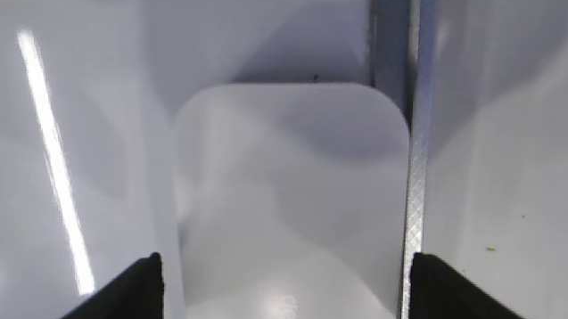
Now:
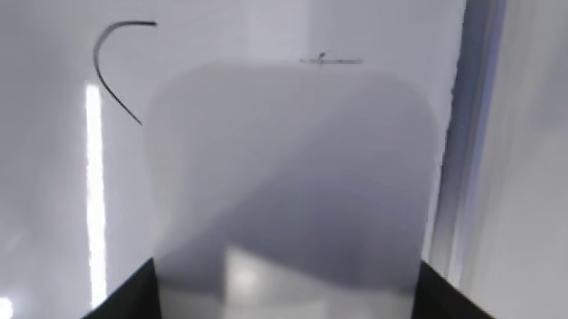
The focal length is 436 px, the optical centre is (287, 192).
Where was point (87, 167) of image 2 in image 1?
out of view
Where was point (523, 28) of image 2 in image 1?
out of view
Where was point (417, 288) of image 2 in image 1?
on the gripper
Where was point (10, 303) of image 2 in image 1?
out of view
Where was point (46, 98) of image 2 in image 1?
out of view
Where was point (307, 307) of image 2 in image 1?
out of view
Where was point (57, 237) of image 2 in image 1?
out of view
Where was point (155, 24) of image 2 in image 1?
out of view
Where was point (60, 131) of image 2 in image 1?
out of view
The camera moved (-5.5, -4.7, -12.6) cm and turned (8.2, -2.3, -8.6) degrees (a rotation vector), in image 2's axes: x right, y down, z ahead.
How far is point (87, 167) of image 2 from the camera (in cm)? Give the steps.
In image 1: out of view, so can't triangulate
Depth by eye ≈ 27.9 cm
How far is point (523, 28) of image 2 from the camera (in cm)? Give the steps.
In image 1: out of view, so can't triangulate
Depth by eye ≈ 22.4 cm
